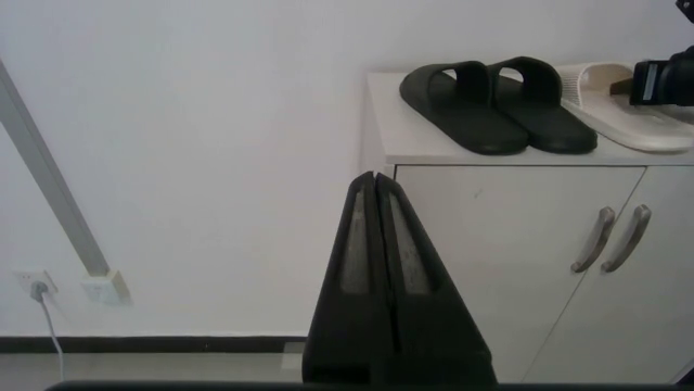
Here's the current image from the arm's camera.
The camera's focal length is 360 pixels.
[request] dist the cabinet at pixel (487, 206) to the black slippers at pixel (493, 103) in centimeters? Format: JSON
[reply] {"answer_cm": 10.6}
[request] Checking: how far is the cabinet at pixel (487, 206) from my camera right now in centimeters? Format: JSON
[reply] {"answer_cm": 29.8}
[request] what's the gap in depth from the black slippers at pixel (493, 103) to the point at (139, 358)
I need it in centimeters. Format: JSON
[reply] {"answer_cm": 42.8}
